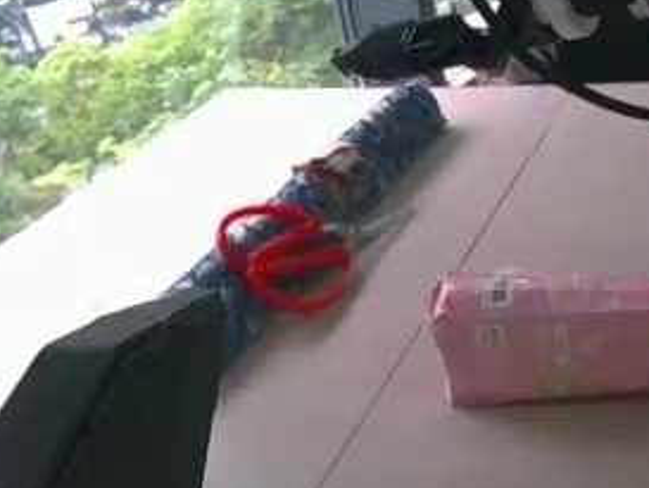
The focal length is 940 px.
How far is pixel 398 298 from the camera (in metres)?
0.57

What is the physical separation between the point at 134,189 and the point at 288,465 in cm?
44.1

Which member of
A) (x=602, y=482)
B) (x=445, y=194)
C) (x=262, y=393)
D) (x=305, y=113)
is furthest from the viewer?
(x=305, y=113)

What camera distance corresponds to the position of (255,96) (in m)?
1.01

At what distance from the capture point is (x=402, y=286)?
585 millimetres

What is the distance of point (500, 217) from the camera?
63.8 centimetres

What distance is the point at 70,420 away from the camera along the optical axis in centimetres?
7.0

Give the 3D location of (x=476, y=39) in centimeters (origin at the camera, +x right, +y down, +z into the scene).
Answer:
(7.1, -9.5, 43.2)

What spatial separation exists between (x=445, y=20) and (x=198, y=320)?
1.229 ft

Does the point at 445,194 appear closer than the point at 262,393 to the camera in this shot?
No

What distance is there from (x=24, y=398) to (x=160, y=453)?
0.01 meters

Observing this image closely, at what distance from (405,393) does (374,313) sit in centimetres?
8.5

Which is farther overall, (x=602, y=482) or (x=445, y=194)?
(x=445, y=194)

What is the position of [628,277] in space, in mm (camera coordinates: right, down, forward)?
(144, 16, 430)

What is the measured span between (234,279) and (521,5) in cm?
24.8

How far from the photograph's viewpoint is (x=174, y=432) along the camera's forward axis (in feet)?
0.28

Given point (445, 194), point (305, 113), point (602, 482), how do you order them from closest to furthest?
point (602, 482), point (445, 194), point (305, 113)

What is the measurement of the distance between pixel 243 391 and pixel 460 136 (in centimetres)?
34.0

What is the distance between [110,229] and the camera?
2.562 feet

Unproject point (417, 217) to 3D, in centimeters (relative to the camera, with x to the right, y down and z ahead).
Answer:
(6.7, -1.8, 66.5)

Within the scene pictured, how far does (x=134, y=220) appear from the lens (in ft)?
2.57

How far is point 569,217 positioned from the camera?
2.017ft
